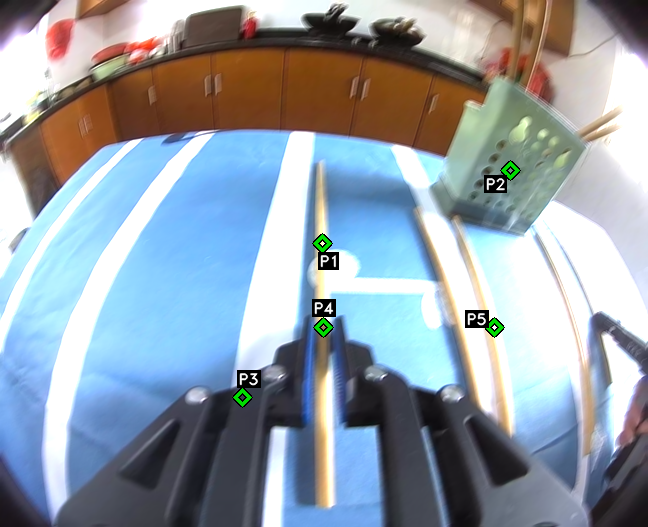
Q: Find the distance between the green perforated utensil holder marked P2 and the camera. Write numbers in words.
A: one hundred fifty-seven millimetres
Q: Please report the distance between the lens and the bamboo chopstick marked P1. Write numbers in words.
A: one hundred sixty millimetres
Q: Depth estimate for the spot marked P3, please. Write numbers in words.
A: sixty-four millimetres
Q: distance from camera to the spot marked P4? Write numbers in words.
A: one hundred twenty-one millimetres
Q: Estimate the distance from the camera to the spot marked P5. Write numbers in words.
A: one hundred thirty-three millimetres
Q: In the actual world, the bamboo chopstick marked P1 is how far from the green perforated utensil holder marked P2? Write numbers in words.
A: one hundred seventy-five millimetres
